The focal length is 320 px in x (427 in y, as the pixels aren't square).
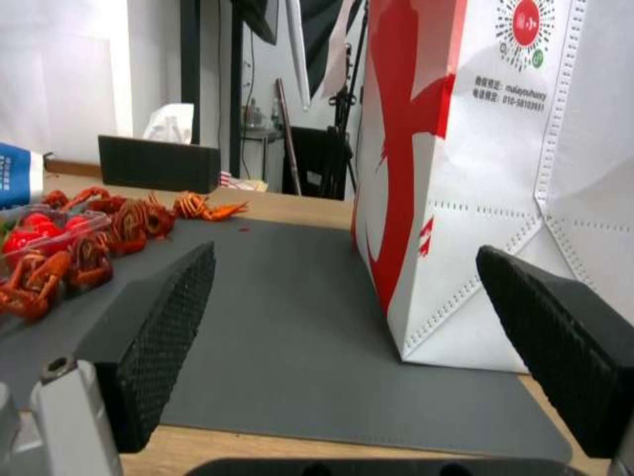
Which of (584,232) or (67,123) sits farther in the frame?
(67,123)

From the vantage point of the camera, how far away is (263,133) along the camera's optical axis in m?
1.881

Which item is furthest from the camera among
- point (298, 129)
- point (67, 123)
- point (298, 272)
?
point (298, 129)

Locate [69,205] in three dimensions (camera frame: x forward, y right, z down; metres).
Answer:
(0.423, -0.334, -0.032)

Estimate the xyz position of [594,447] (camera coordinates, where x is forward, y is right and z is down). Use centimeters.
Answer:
(7.6, 6.7, 3.8)

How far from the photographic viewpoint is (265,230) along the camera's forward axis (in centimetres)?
50.4

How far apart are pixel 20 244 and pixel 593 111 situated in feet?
1.549

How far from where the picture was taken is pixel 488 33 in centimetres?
19.4

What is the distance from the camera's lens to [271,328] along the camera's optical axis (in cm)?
26.5

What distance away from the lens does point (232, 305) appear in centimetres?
29.5

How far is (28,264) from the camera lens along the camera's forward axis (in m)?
0.264

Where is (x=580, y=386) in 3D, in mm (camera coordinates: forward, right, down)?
(78, 65, 28)

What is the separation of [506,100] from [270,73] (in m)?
2.740

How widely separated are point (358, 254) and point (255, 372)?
251 mm

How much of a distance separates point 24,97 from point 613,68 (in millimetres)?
1067

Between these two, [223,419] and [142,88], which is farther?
[142,88]

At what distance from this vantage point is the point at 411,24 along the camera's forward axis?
244mm

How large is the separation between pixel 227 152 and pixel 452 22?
1302 millimetres

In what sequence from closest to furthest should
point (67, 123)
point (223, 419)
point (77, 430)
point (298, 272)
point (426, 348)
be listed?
point (77, 430) < point (223, 419) < point (426, 348) < point (298, 272) < point (67, 123)

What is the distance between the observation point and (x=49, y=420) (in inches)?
2.43

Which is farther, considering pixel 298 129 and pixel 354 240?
pixel 298 129

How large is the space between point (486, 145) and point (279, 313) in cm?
19.2

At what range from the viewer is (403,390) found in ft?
0.702
